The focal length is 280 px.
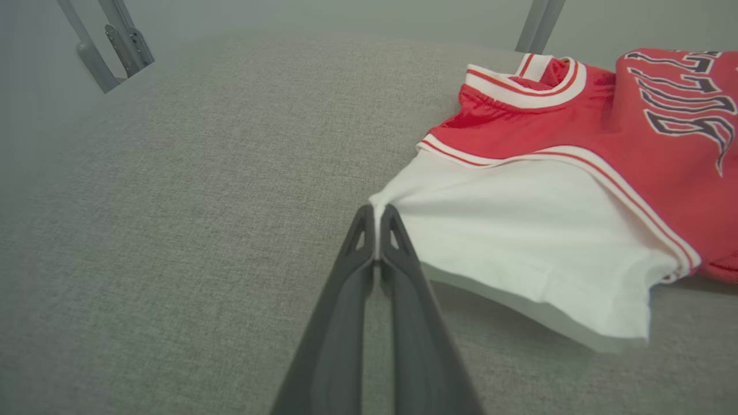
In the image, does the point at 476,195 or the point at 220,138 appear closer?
the point at 476,195

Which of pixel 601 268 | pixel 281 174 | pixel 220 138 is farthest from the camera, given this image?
pixel 220 138

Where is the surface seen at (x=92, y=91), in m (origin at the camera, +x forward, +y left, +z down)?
(0.656, 0.677, -0.261)

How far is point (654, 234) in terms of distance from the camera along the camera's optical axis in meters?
0.121

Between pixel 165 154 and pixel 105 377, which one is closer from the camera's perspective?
pixel 105 377

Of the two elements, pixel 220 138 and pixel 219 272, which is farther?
pixel 220 138

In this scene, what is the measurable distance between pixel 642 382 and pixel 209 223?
0.230 meters

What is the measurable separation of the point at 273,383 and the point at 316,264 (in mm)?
55

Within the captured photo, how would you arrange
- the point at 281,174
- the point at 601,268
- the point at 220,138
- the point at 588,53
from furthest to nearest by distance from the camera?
the point at 588,53 → the point at 220,138 → the point at 281,174 → the point at 601,268

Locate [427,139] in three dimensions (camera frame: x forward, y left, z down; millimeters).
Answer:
(191, -40, -40)

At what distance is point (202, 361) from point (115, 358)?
0.138ft

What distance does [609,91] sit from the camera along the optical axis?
0.216 meters

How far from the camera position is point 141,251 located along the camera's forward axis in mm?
151

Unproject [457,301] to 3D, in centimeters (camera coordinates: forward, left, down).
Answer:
(13.8, -4.4, 5.1)

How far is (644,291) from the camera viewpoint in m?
0.111

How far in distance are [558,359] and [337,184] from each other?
0.478ft

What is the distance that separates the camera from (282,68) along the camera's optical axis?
0.283 meters

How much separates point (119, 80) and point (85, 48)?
0.505 ft

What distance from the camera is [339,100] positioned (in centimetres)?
24.1

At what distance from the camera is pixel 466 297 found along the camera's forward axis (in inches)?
5.48

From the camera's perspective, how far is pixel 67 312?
132mm

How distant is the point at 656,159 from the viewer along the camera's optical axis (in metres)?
0.150

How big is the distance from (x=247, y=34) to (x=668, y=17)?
80.8 cm
